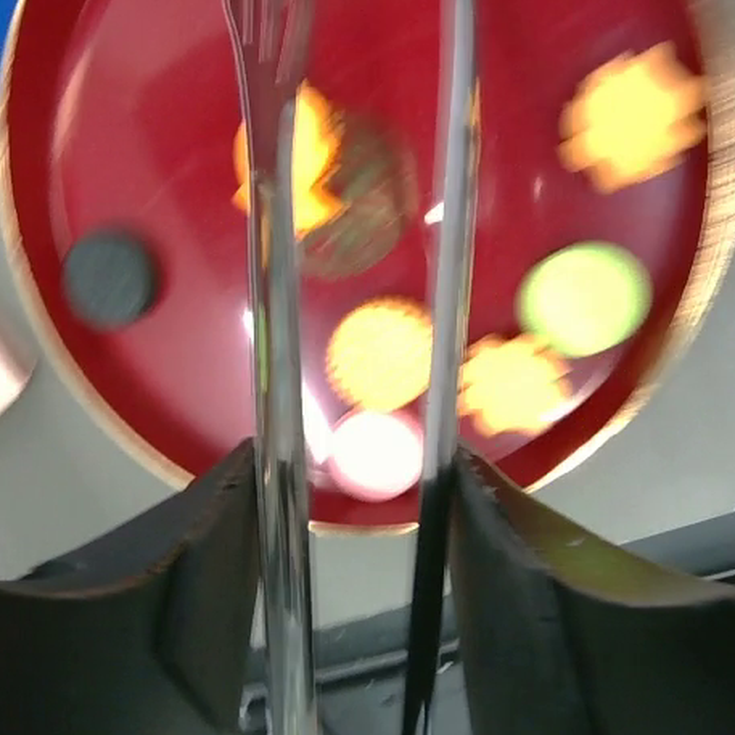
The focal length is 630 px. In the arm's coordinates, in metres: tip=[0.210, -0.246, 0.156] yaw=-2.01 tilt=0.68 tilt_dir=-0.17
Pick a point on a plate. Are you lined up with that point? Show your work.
Plate: pixel (118, 119)
Spot straight below the gripper: (419, 351)
Error right in the picture ≈ -0.143 m
Error up in the picture ≈ 0.103 m
Picture right, in the arm's axes = (cos(yaw), sin(yaw)) = (cos(-2.01), sin(-2.01)) = (-0.425, -0.905)
Picture up, in the arm's axes = (-sin(yaw), cos(yaw)) = (0.905, -0.425)
Move = error right × picture right + error up × picture up = -0.143 × (-0.425, -0.905) + 0.103 × (0.905, -0.425) = (0.154, 0.086) m
Goal = tip + move = (0.210, -0.246) + (0.154, 0.086) = (0.364, -0.160) m
Length of the move = √(0.154² + 0.086²) = 0.176 m
Lined up (within 0.02 m)? 0.176 ≥ 0.02, so no
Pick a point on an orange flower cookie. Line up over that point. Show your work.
Orange flower cookie: pixel (628, 124)
Spot straight below the gripper: (419, 351)
Error right in the picture ≈ 0.076 m
Error up in the picture ≈ 0.089 m
Picture right, in the arm's axes = (cos(yaw), sin(yaw)) = (cos(-2.01), sin(-2.01)) = (-0.425, -0.905)
Picture up, in the arm's axes = (-sin(yaw), cos(yaw)) = (0.905, -0.425)
Move = error right × picture right + error up × picture up = 0.076 × (-0.425, -0.905) + 0.089 × (0.905, -0.425) = (0.048, -0.107) m
Goal = tip + move = (0.210, -0.246) + (0.048, -0.107) = (0.258, -0.353) m
Length of the move = √(0.048² + (-0.107)²) = 0.117 m
Lined up before moving (within 0.02 m)? 0.117 ≥ 0.02, so no
